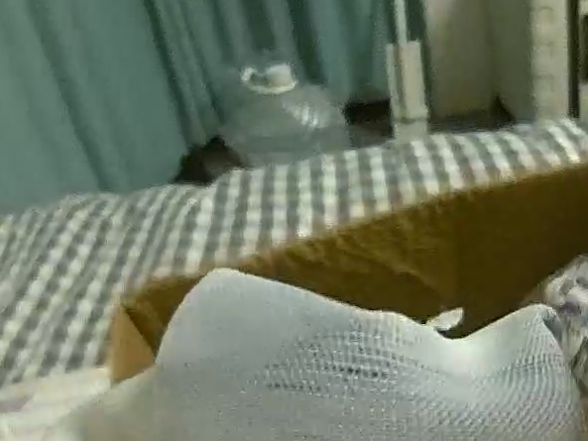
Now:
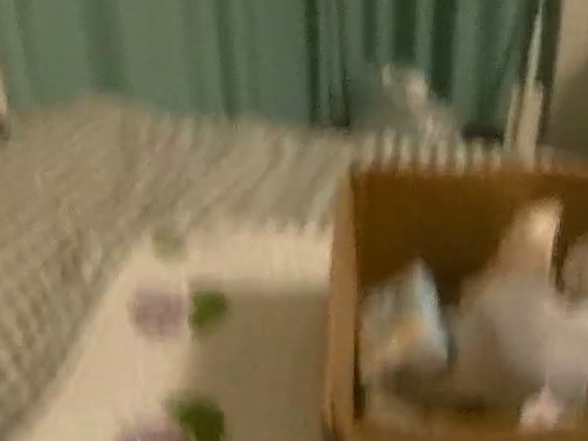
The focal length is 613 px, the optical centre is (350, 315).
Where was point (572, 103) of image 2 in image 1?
[453, 47]
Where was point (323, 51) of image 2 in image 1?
[182, 68]
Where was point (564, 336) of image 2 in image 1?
out of view
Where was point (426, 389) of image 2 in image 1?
out of view
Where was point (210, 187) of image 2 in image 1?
[22, 323]
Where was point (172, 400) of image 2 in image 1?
out of view
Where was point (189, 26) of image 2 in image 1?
[22, 90]
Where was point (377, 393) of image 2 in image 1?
out of view
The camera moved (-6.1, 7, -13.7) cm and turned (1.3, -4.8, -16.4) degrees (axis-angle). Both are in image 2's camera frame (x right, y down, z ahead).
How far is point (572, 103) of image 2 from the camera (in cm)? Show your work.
In image 1: (453, 47)
Lens distortion: too large to triangulate
Depth by eye ≈ 205.0 cm
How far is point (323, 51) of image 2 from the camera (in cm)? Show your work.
In image 1: (182, 68)
Lens distortion: too large to triangulate
Depth by eye ≈ 213.0 cm
